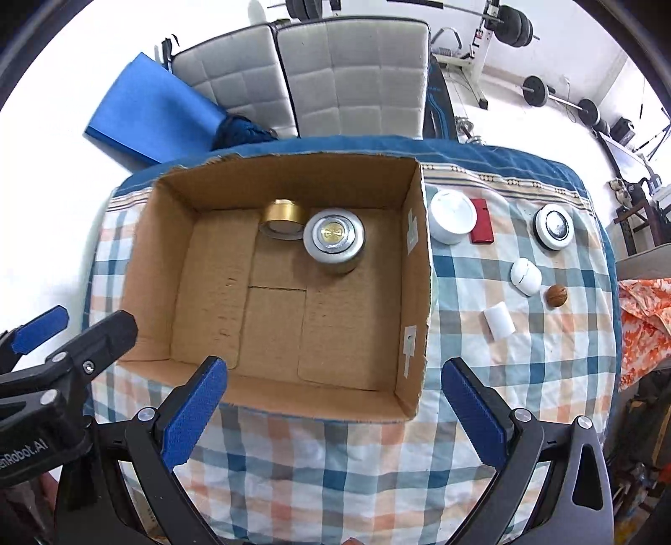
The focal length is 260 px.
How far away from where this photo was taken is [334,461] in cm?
27.5

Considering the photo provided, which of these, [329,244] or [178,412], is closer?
[178,412]

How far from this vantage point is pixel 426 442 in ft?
0.882

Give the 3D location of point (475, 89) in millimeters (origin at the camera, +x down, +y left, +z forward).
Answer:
(-1418, -1032, 1250)

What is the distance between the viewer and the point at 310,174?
11.09 inches

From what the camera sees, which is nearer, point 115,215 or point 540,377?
point 540,377

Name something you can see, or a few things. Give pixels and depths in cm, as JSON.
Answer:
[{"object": "checked-cloth table", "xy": [335, 461], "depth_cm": 27.5}]

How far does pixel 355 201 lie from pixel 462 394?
285 mm

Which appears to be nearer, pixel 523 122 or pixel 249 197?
pixel 249 197

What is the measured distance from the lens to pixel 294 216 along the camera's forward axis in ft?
0.967

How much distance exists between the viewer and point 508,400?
0.874ft

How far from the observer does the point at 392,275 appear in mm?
319

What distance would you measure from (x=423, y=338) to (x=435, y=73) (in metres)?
1.738

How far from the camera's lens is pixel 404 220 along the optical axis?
0.315 m

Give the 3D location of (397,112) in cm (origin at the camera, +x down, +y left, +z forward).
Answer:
(-51.6, -19.1, 63.1)

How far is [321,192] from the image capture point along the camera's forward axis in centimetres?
31.6

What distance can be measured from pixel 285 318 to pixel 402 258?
0.545 feet

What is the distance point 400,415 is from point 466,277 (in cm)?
20.7
